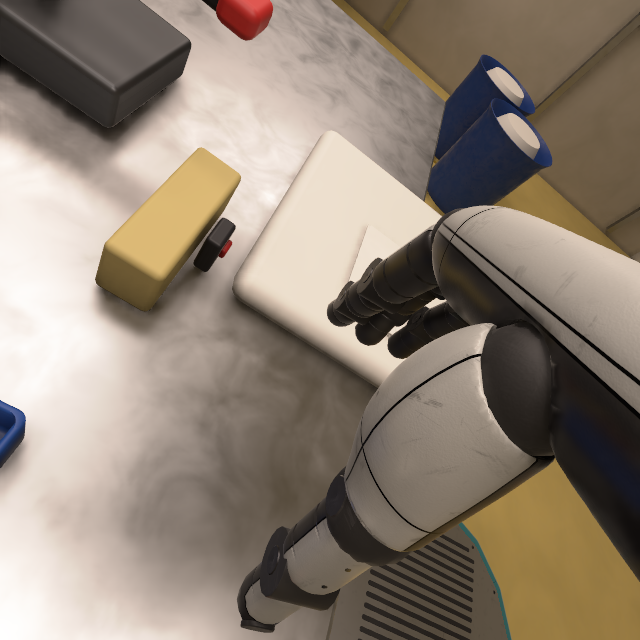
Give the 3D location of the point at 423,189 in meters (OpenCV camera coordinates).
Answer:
(0.178, -0.224, 0.740)

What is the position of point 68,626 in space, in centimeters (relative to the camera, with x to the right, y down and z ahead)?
(-14.9, 18.2, 25.6)

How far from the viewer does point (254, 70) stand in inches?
24.91

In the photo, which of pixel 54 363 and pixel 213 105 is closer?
pixel 54 363

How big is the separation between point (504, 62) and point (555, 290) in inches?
152.56

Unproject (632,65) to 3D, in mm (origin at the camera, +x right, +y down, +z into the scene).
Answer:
(2182, -1777, 3009)

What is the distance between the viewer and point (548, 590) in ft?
5.202

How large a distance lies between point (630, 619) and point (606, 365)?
7.832 ft

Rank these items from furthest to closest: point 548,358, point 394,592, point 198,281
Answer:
point 394,592 → point 198,281 → point 548,358

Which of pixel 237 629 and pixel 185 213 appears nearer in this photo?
pixel 237 629

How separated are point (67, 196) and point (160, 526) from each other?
290mm

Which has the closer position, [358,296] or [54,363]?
[358,296]

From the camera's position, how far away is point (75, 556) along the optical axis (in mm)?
272

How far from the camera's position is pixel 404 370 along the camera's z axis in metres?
0.114

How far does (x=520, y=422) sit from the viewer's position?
0.307ft

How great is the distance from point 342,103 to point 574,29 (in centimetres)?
324.2

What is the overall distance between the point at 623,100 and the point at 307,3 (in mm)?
3394

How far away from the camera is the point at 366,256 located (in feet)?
1.655

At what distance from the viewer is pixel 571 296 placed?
0.093 metres

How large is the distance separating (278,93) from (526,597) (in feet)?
5.787

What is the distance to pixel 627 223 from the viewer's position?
3.814m

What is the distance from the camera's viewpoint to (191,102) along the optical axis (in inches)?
20.76

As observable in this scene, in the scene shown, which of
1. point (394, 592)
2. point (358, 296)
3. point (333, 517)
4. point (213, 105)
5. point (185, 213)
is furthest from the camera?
point (394, 592)
